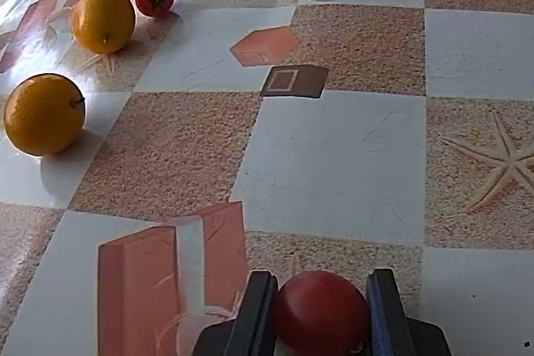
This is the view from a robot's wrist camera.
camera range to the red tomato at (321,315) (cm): 10
